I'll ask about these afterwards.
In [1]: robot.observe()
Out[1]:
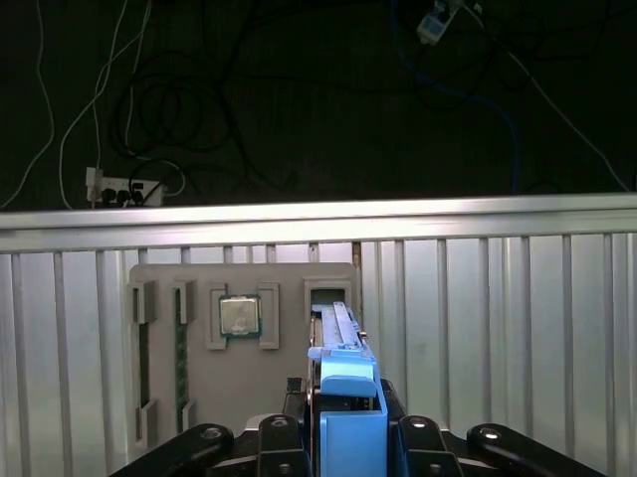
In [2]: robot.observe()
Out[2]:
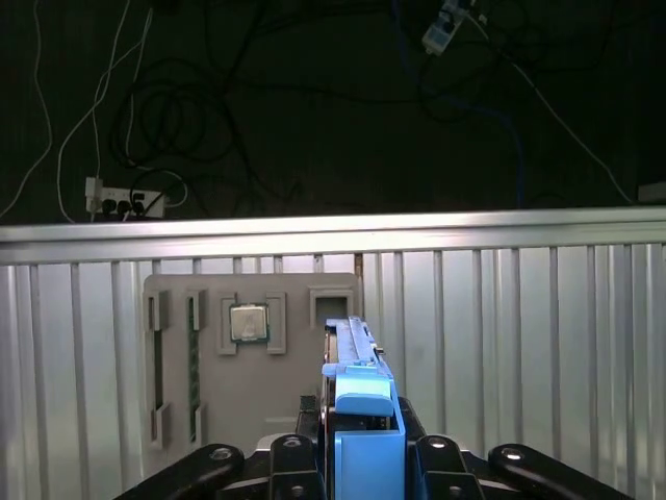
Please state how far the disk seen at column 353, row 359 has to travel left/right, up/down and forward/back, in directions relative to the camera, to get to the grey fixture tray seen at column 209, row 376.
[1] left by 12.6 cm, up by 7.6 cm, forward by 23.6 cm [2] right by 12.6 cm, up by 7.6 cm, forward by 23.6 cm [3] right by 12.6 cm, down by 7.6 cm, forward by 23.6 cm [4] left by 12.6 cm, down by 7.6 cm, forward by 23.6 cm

4

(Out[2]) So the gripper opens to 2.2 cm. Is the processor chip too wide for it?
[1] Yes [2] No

1

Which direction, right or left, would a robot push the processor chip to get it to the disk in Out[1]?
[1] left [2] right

2

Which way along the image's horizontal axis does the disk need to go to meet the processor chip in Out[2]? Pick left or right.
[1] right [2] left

2

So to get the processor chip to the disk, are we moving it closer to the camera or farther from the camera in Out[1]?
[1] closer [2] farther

1

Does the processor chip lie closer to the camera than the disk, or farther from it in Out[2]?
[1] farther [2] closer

1

